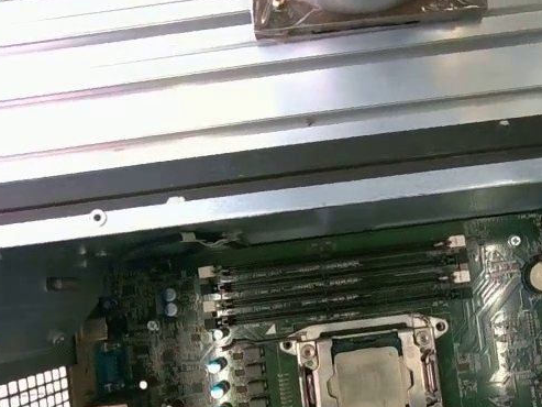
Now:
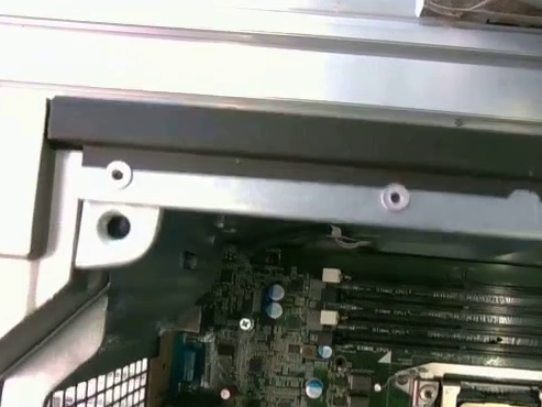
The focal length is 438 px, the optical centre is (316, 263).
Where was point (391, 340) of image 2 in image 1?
[273, 314]
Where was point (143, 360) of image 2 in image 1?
[60, 368]
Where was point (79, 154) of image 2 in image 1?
out of view
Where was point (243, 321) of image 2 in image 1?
[150, 324]
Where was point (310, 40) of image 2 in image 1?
[169, 79]
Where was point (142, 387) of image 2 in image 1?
[64, 390]
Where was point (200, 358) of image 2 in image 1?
[121, 360]
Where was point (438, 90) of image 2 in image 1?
[283, 99]
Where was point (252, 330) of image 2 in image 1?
[159, 329]
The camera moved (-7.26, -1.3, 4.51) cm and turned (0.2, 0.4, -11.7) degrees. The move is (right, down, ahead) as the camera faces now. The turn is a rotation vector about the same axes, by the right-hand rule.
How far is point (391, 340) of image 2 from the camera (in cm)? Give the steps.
Same point in image 1: (273, 314)
Lens distortion: small
With the camera's turn undone = (273, 314) rotated by (-0.2, -0.4, 11.7) degrees = (260, 305)
Shift in x = 260 - 391 = -131 px
Pixels from centre = 260 - 316 = -56 px
Depth = (focal length * move right - pixels from centre * move ahead) / shift = (438 * (-7.26) - (-56) * 4.51) / (-131) = (-3179.88 - (-252.56)) / (-131) = -2927.32 / (-131) = 22.3 cm
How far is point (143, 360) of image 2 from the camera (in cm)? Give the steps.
Same point in image 1: (60, 368)
Lens distortion: small
With the camera's turn undone = (60, 368) rotated by (-0.2, -0.4, 11.7) degrees = (39, 315)
Shift in x = 39 - 143 = -104 px
Pixels from centre = 39 - 316 = -277 px
Depth = (focal length * move right - pixels from centre * move ahead) / shift = (438 * (-7.26) - (-277) * 4.51) / (-104) = (-3179.88 - (-1249.27)) / (-104) = -1930.61 / (-104) = 18.6 cm
